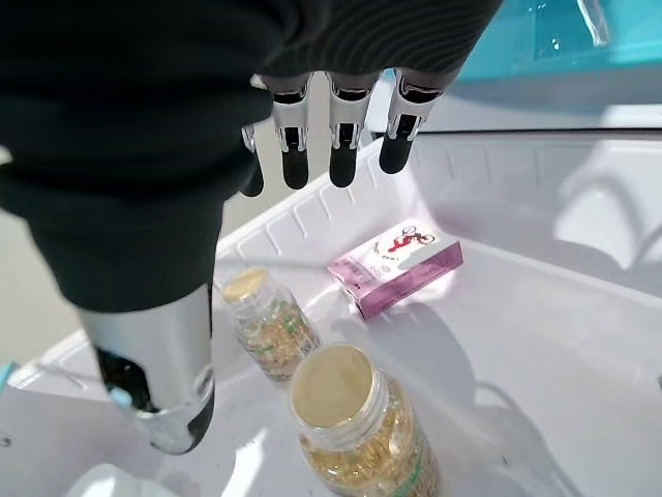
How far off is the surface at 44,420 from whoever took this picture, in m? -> around 0.213 metres
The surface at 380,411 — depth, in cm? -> around 12.5 centimetres
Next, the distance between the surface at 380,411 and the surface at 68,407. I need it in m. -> around 0.233 metres
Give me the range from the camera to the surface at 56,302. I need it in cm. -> around 46.7 centimetres
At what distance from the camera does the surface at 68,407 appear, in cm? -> around 22.6 centimetres
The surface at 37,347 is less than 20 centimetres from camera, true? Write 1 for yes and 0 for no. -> 0
